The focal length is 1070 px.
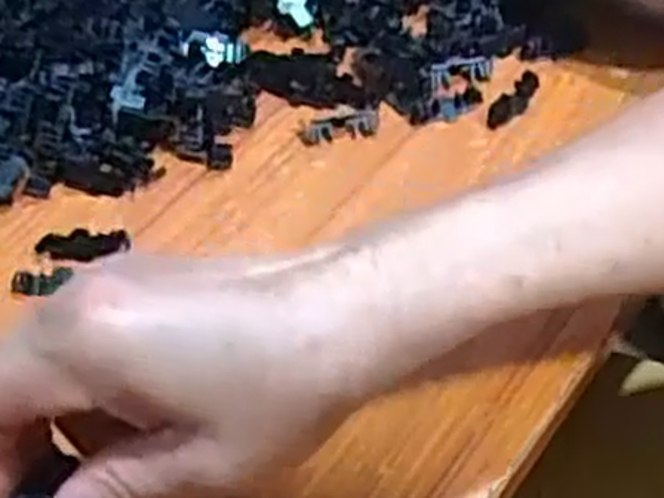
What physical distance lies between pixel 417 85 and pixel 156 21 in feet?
0.394

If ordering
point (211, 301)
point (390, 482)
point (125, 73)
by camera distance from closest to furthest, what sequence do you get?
point (211, 301) → point (390, 482) → point (125, 73)

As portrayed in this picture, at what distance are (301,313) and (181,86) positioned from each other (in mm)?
204

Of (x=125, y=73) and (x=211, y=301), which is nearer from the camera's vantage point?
(x=211, y=301)

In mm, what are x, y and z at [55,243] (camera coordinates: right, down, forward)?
(-109, -3, 444)

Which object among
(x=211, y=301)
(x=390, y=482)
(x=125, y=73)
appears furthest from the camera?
(x=125, y=73)

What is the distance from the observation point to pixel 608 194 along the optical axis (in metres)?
0.317

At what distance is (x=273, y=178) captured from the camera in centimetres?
46.6

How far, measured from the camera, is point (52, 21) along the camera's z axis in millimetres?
494

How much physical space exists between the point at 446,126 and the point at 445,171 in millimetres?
22

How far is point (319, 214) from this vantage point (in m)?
0.455

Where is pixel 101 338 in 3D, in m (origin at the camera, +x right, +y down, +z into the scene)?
(-0.059, 0.023, 0.288)

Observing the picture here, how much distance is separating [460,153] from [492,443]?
14.2 centimetres

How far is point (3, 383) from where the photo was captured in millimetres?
297

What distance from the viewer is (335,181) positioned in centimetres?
46.4

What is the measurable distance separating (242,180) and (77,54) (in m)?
0.092

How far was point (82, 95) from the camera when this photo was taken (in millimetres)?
467

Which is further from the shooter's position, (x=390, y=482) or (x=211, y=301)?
(x=390, y=482)

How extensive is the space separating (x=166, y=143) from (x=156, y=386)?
199 millimetres

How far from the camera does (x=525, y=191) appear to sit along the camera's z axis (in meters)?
0.318

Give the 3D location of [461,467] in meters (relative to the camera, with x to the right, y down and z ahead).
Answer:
(0.047, 0.078, 0.384)

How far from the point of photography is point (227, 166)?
0.469 metres
